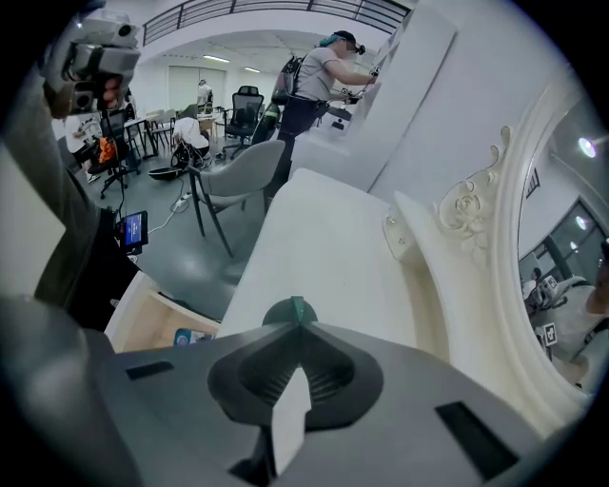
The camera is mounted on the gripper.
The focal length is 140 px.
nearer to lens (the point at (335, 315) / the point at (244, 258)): point at (335, 315)
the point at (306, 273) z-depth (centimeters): 22.9
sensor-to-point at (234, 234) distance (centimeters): 114.2
